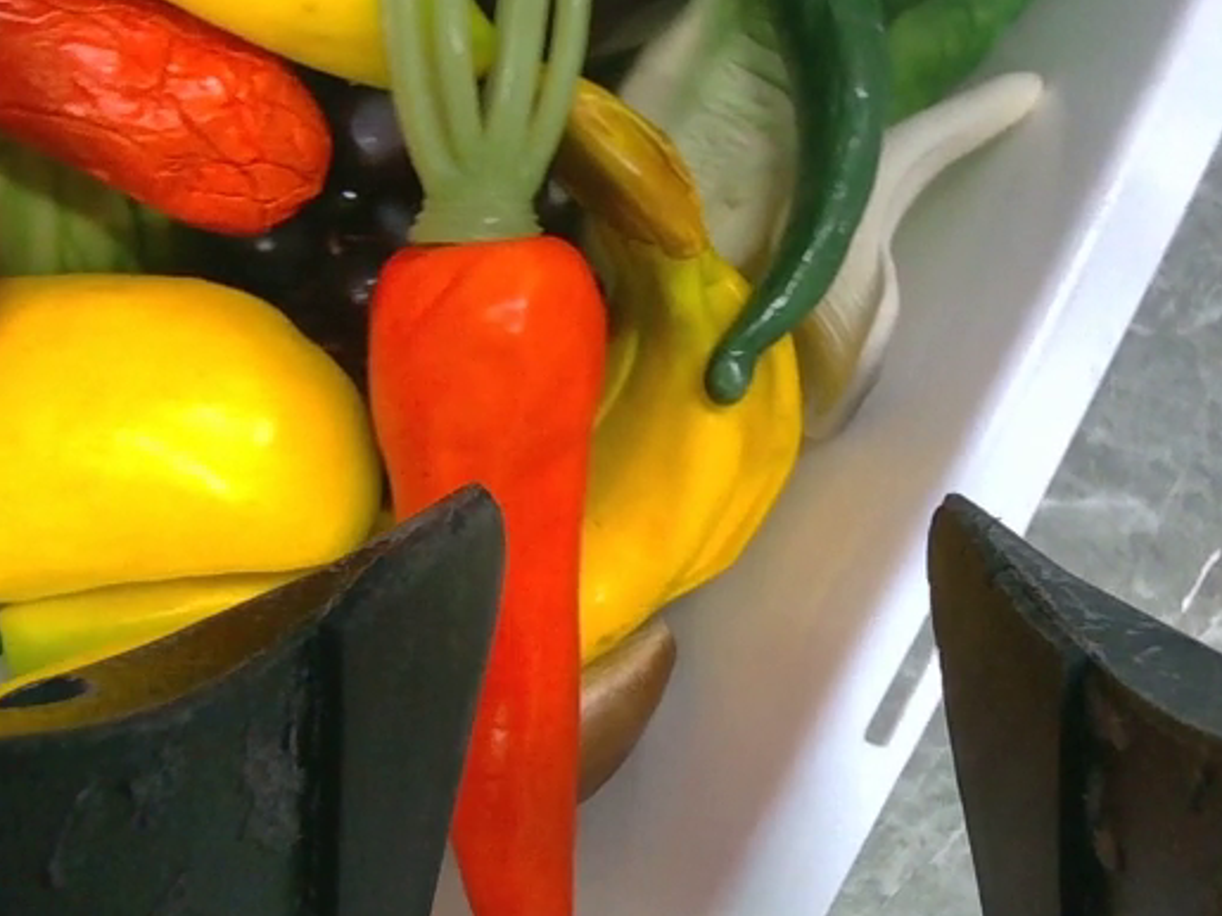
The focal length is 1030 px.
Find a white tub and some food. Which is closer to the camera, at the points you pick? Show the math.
White tub: pixel (724, 824), depth ≈ 21.0 cm
Food: pixel (124, 440), depth ≈ 17.9 cm
Compare the depths: 17.9 < 21.0
Answer: food
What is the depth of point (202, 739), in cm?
7.0
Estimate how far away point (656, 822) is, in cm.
22.7
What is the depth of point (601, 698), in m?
0.225
